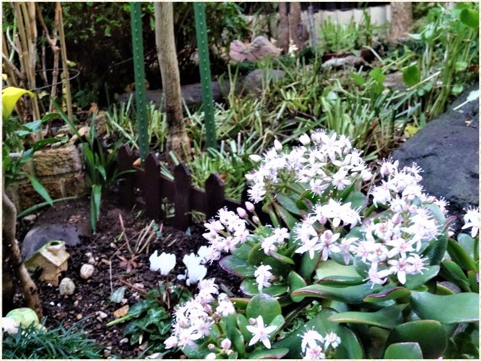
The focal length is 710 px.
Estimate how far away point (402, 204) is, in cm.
43.4
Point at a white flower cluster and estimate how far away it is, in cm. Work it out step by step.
Pixel: (397, 225)
Edges: (382, 283), (413, 164)
Apparent size = √((413 - 382)² + (283 - 164)²) = 123 px
True size ≈ 7.3 cm
Distance from the camera = focal length × true size / apparent size = 710 × 7.3 / 123 = 42.1 cm
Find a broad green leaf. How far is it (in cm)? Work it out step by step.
Pixel: (338, 292)
Edges: (292, 292), (379, 289)
Apparent size = √((379 - 292)² + (292 - 289)²) = 87 px
True size ≈ 5.3 cm
Distance from the camera = focal length × true size / apparent size = 710 × 5.3 / 87 = 43.3 cm
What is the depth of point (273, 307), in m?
0.449
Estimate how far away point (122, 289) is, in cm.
64.6
